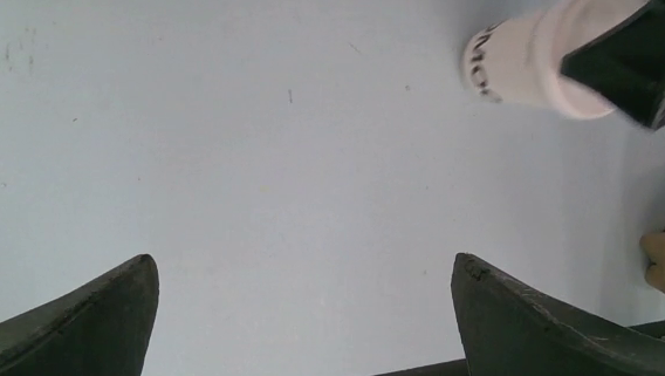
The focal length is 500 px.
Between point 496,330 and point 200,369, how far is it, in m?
About 0.313 m
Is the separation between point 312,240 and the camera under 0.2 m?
Nope
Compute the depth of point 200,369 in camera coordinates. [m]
About 0.374 m
